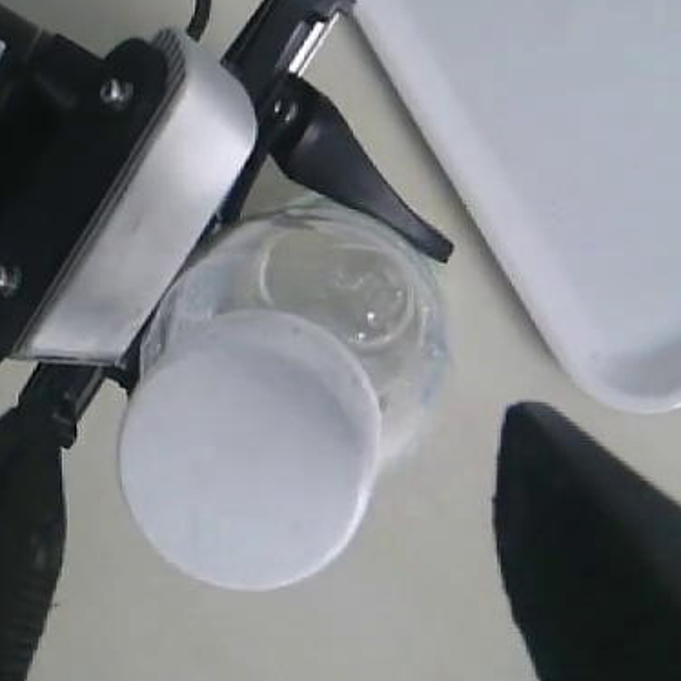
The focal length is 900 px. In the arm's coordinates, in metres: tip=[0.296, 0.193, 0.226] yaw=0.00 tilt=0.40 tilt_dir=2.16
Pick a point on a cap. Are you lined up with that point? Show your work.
Cap: pixel (246, 448)
Where the gripper would land: (300, 449)
Error right in the image ≈ -0.008 m
Error up in the image ≈ -0.001 m
Image right, in the arm's axes = (cos(yaw), sin(yaw)) = (cos(0.00), sin(0.00)) = (1.000, 0.000)
Image up, in the arm's axes = (-sin(yaw), cos(yaw)) = (0.000, 1.000)
Move = error right * image right + error up * image up = -0.008 * (1.000, 0.000) + (-0.001) * (0.000, 1.000) = (-0.008, -0.001) m
New position = tip + move = (0.296, 0.193) + (-0.008, -0.001) = (0.288, 0.192) m
Length of the move = sqrt((-0.008)^2 + (-0.001)^2) = 0.008 m
Lined up (within 0.02 m)? 0.008 < 0.02, so yes
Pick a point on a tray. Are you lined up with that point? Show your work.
Tray: pixel (605, 57)
Where the gripper would land: (300, 449)
Error right in the image ≈ 0.072 m
Error up in the image ≈ 0.093 m
Image right, in the arm's axes = (cos(yaw), sin(yaw)) = (cos(0.00), sin(0.00)) = (1.000, 0.000)
Image up, in the arm's axes = (-sin(yaw), cos(yaw)) = (0.000, 1.000)
Move = error right * image right + error up * image up = 0.072 * (1.000, 0.000) + 0.093 * (0.000, 1.000) = (0.072, 0.093) m
New position = tip + move = (0.296, 0.193) + (0.072, 0.093) = (0.368, 0.286) m
Length of the move = sqrt(0.072^2 + 0.093^2) = 0.118 m
Lined up (within 0.02 m)? 0.118 >= 0.02, so no
